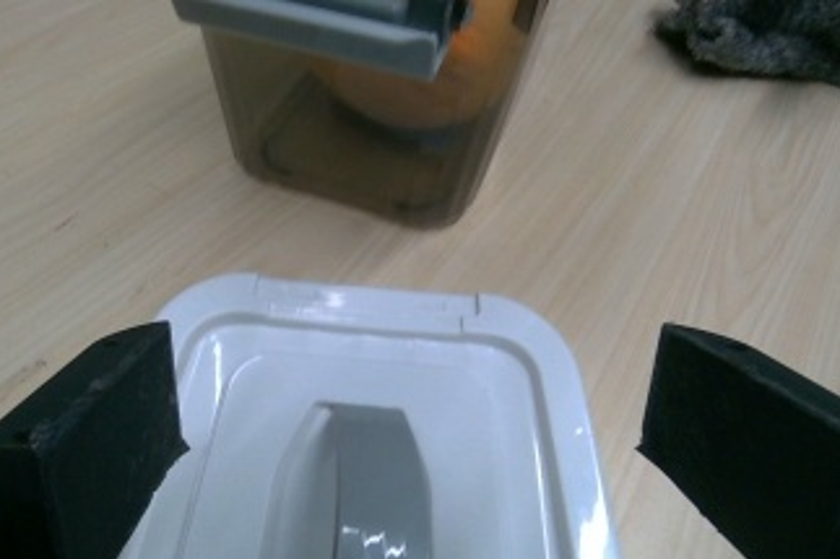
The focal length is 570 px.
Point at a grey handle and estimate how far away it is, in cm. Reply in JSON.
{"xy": [370, 518], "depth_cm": 14.6}
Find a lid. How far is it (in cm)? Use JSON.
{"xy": [370, 323], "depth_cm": 22.8}
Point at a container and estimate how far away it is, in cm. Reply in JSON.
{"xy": [383, 144], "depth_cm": 24.0}
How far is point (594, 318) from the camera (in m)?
0.25
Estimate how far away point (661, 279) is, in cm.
26.7
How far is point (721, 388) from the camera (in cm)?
8.0
